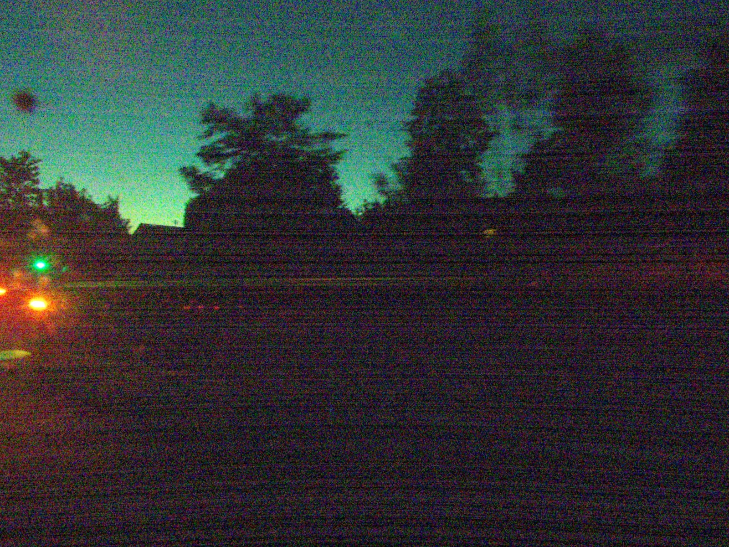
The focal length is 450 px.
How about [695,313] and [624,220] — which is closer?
[695,313]

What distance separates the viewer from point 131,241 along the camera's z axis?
32103mm

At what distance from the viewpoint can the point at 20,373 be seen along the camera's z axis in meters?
7.42

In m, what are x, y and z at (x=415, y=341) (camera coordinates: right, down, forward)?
(1.41, 1.80, 12.38)

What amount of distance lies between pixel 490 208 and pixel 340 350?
1072 cm

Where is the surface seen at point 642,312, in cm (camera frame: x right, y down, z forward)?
(736, 98, 1185)

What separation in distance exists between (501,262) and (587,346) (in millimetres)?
6766

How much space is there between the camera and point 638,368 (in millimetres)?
8445

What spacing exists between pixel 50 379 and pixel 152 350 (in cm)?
316

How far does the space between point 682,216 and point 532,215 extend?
4546 mm

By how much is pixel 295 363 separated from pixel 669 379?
21.6 ft

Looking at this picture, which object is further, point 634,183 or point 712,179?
point 634,183

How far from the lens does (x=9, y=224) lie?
41.7 metres

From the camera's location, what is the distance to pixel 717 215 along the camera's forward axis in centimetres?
1342

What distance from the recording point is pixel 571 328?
39.0 ft

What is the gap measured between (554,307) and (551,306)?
5.9 inches

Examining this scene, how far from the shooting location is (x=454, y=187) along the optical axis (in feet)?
63.3

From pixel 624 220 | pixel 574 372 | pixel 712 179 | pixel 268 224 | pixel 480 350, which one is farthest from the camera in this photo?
pixel 268 224

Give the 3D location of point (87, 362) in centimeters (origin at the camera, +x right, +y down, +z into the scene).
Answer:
(-529, 163, 849)

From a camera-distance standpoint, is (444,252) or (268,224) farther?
(268,224)

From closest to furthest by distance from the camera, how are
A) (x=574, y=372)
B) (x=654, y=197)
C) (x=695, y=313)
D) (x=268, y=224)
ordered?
(x=574, y=372), (x=695, y=313), (x=654, y=197), (x=268, y=224)

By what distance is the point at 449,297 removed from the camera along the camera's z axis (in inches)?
572

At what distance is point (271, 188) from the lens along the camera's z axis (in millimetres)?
24573
